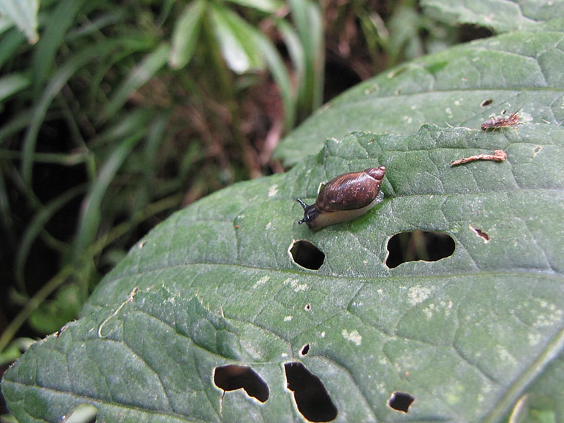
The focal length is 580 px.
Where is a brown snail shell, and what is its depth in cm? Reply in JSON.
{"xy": [344, 198], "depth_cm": 10.5}
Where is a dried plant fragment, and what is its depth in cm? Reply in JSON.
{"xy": [482, 157], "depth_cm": 10.0}
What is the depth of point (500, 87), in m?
0.114
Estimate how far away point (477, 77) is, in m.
0.117
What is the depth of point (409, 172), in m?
0.103
